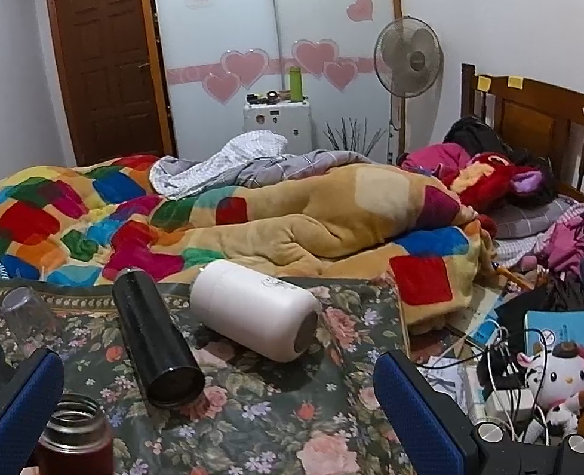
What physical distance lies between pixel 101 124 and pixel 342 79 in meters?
1.86

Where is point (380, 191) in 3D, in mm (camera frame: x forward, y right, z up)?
(761, 187, 96)

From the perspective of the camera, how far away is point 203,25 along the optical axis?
6.129 feet

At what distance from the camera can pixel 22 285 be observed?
594 mm

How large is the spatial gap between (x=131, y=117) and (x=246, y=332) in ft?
8.87

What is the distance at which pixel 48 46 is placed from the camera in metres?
2.15

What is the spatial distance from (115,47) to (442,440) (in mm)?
2991

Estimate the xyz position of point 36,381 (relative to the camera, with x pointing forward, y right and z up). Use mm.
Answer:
(79, -69, -41)

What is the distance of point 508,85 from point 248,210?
113.8 cm

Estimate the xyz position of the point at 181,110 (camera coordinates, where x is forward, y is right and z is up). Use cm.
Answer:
(207.9, -64.2, 77.6)

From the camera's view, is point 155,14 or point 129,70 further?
point 129,70

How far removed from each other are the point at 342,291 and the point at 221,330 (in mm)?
207

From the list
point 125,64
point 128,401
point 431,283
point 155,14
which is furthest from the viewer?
point 125,64

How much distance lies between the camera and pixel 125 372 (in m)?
0.37

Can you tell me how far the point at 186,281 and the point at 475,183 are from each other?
82.3 cm

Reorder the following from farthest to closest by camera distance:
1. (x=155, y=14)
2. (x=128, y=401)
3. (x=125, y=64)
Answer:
(x=125, y=64) → (x=155, y=14) → (x=128, y=401)

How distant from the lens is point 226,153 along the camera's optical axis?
3.692ft

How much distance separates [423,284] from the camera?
65.5 cm

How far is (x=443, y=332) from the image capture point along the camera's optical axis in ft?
2.20

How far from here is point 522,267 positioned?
0.90 m

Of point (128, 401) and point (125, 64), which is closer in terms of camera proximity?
point (128, 401)

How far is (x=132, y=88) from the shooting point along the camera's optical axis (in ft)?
8.12

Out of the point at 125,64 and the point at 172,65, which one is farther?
the point at 125,64
